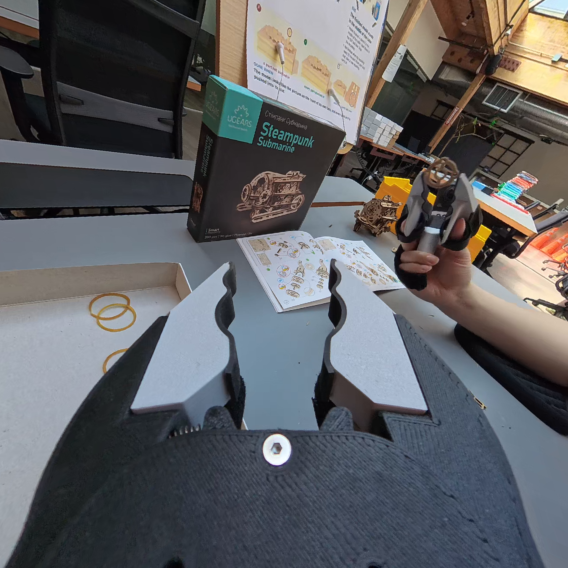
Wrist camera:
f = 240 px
Query: Which is nearer in depth, the grey table at (276, 353) or the spot at pixel (117, 94)?
Result: The closer one is the grey table at (276, 353).
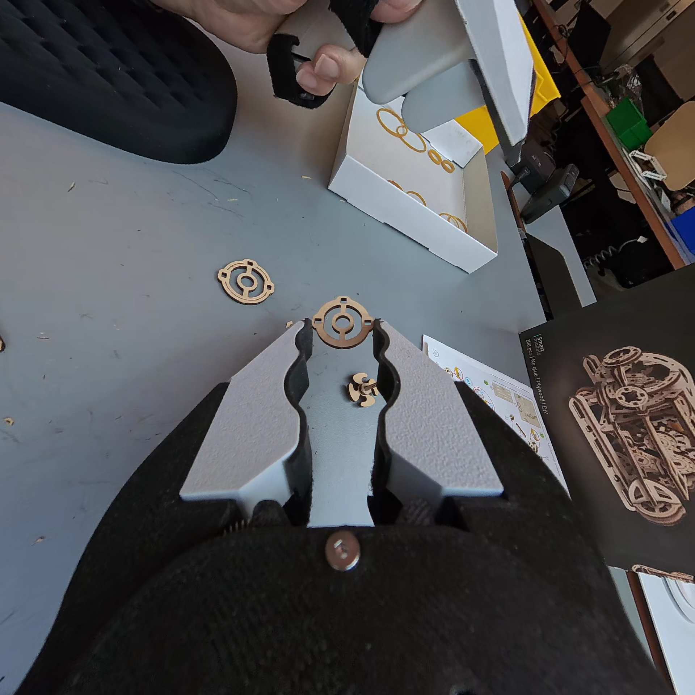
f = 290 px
Query: Which is nearer in depth, the grey table at (131, 357) or the spot at pixel (180, 77)?
Result: The closer one is the grey table at (131, 357).
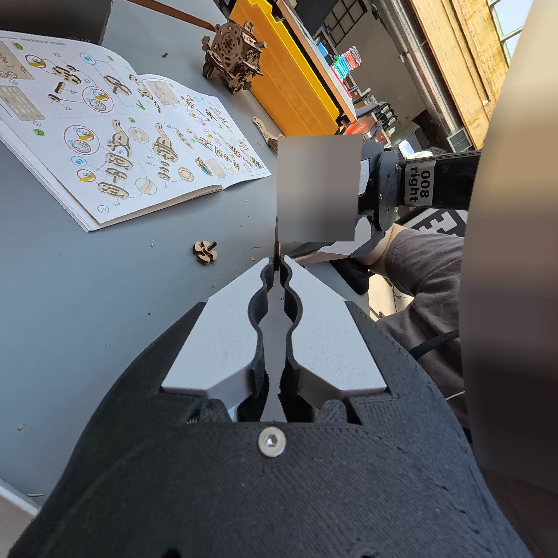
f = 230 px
Query: Which is nearer in depth, the built wooden model at (232, 57) or the open instruction booklet at (136, 136)?
Result: The closer one is the open instruction booklet.
